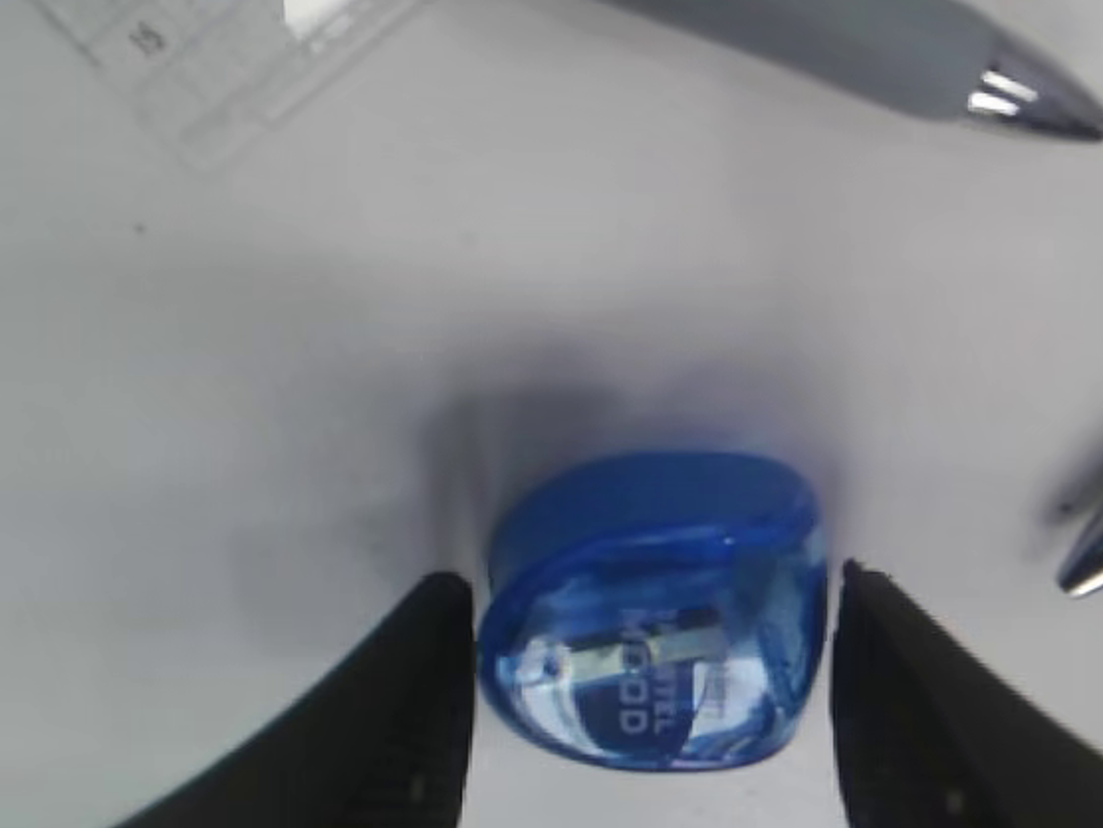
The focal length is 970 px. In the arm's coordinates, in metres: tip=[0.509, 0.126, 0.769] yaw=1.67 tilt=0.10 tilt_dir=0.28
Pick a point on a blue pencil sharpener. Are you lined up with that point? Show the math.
Blue pencil sharpener: at (655, 622)
Going straight down, the gripper lands at: (655, 642)
Error right in the image ≈ -0.001 m
Error up in the image ≈ 0.012 m
Image right, in the arm's axes = (cos(yaw), sin(yaw)) = (cos(1.67), sin(1.67)) = (-0.099, 0.995)
Image up, in the arm's axes = (-sin(yaw), cos(yaw)) = (-0.995, -0.099)
Move = error right · image right + error up · image up = -0.001 · (-0.099, 0.995) + 0.012 · (-0.995, -0.099) = (-0.012, -0.002) m
New position = tip + move = (0.509, 0.126) + (-0.012, -0.002) = (0.497, 0.124) m
Distance to move = √((-0.012)² + (-0.002)²) = 0.012 m
Lined up (within 0.02 m)? 0.012 < 0.02, so yes
